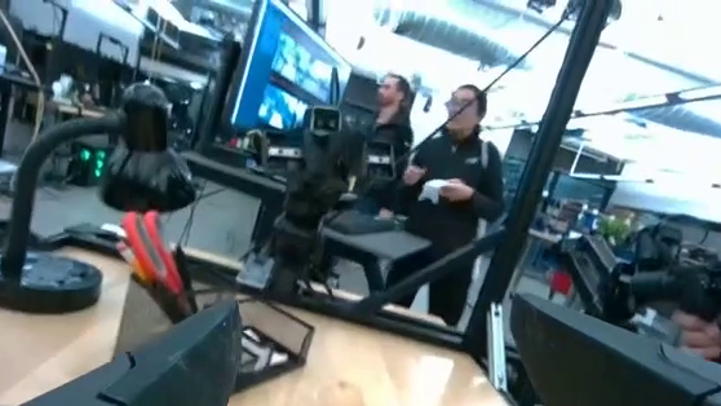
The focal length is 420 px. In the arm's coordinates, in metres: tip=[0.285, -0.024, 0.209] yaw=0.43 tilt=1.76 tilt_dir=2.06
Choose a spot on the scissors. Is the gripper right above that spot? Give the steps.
Scissors: pixel (155, 267)
Where the gripper would land: below the image
Offset right in the image ~ -0.159 m
Offset up in the image ~ 0.281 m
Image right, in the arm's axes = (cos(yaw), sin(yaw)) = (cos(0.43), sin(0.43)) = (0.909, 0.417)
Image up, in the arm's axes = (-sin(yaw), cos(yaw)) = (-0.417, 0.909)
Move = offset right * image right + offset up * image up = -0.159 * (0.909, 0.417) + 0.281 * (-0.417, 0.909) = (-0.262, 0.189) m
New position = tip + move = (0.285, -0.024) + (-0.262, 0.189) = (0.023, 0.165) m
Distance to move = sqrt((-0.262)**2 + 0.189**2) = 0.323 m
Lined up (within 0.02 m)? 0.323 >= 0.02, so no
